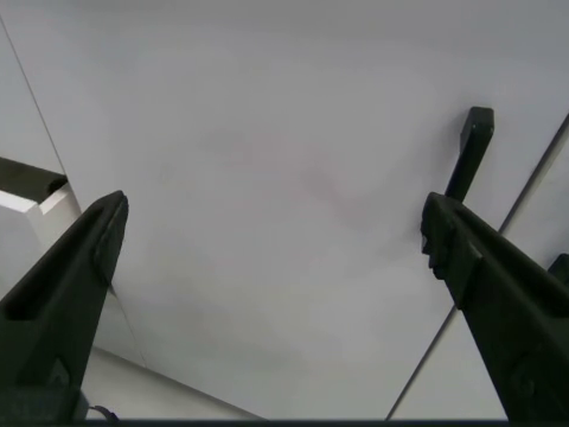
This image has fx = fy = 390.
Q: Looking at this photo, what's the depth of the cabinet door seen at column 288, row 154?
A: It's 280 mm away.
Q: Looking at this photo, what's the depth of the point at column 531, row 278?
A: It's 89 mm away.
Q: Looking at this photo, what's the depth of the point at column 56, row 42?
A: It's 285 mm away.
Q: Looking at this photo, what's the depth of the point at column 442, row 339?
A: It's 341 mm away.
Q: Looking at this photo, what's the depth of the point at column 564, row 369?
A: It's 69 mm away.
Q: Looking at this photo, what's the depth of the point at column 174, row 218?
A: It's 366 mm away.
